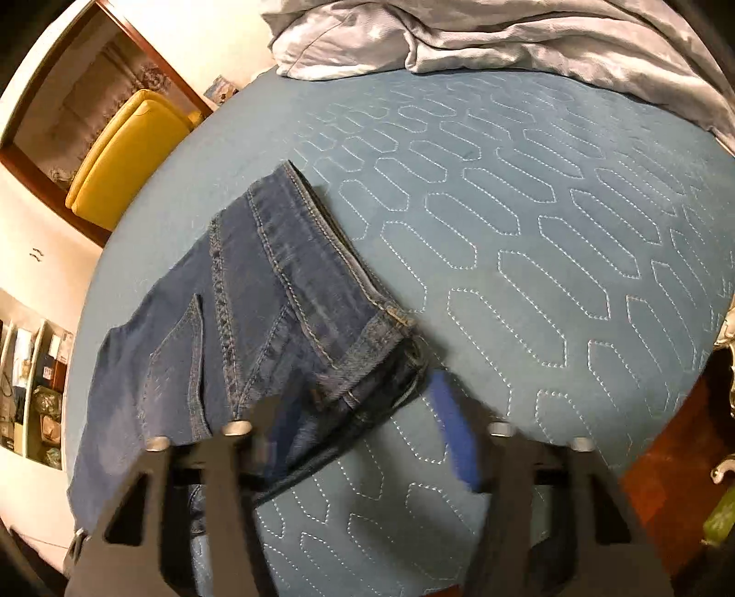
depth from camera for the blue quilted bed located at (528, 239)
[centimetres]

About 13.6 cm.

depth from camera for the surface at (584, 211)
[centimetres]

About 12.6 cm.

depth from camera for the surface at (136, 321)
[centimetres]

About 24.3 cm.

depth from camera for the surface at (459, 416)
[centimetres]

About 8.7 cm.

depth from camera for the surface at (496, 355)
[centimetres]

About 12.1 cm.

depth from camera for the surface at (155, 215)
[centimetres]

About 52.2 cm.

